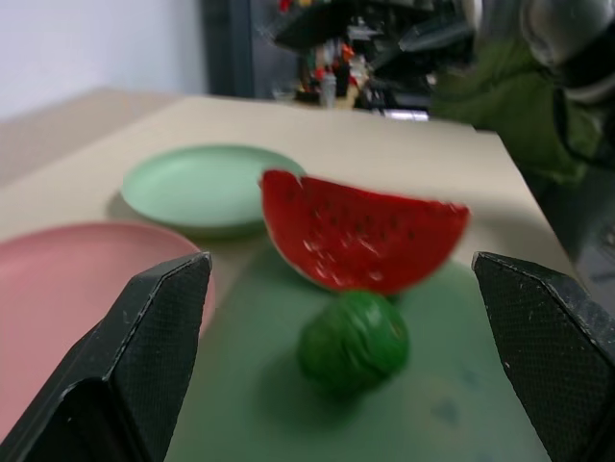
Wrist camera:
Prompt: What's the depth to point (198, 259)?
[a] 4.4 centimeters [b] 9.4 centimeters
Response: b

Prompt: What's the depth to point (162, 345)?
[a] 10.7 centimeters [b] 7.1 centimeters [c] 16.2 centimeters
Response: b

Prompt: What's the depth to point (77, 281)?
[a] 59.8 centimeters [b] 29.0 centimeters
Response: b

